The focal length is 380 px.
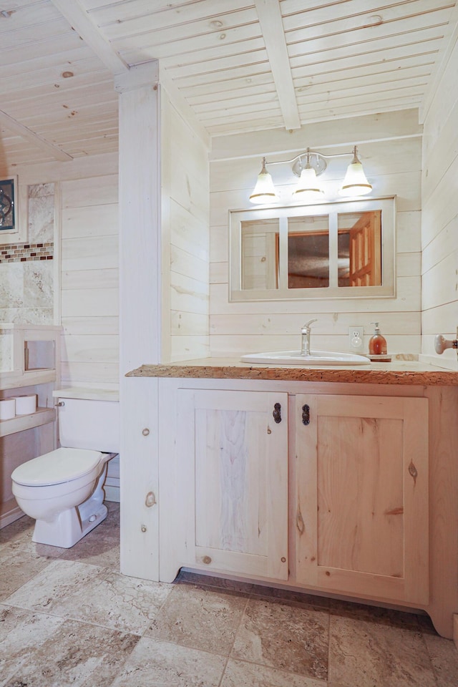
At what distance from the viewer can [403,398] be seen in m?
1.34

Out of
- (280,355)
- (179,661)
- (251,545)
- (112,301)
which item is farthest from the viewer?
(112,301)

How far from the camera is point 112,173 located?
239cm

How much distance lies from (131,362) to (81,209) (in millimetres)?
1352

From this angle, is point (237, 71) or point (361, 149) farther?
point (361, 149)

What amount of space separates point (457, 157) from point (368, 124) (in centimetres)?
77

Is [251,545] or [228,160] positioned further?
[228,160]

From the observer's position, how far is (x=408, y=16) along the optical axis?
134 cm

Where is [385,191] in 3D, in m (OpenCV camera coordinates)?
(0.80, -0.78, 1.96)

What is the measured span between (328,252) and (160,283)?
95cm

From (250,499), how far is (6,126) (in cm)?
224

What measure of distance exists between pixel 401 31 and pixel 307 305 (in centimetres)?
117

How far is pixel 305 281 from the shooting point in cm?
207

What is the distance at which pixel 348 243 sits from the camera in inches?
79.0

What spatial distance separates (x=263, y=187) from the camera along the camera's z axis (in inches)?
80.0

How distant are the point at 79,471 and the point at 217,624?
94 cm

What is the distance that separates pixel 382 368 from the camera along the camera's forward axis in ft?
4.57

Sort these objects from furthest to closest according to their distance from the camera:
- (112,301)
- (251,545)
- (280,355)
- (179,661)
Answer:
1. (112,301)
2. (280,355)
3. (251,545)
4. (179,661)

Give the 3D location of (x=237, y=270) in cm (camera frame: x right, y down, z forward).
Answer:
(5, -42, 218)

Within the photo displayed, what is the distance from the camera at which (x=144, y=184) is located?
5.32ft

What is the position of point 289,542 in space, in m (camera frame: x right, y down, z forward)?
(0.23, 0.77, 1.47)

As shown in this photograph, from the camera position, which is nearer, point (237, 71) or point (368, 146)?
point (237, 71)

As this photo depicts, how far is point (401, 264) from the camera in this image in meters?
1.94
